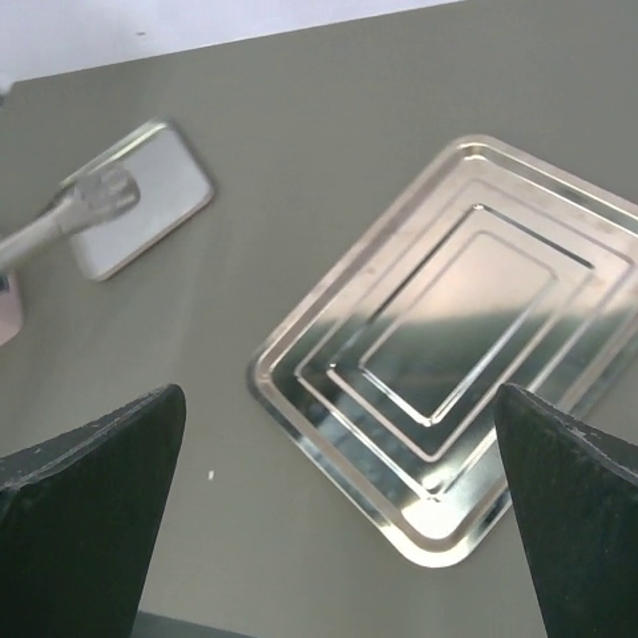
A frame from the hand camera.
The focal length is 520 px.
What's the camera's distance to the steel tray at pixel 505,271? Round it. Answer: 0.47 meters from the camera.
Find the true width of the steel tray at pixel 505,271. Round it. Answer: Best guess: 0.25 meters.
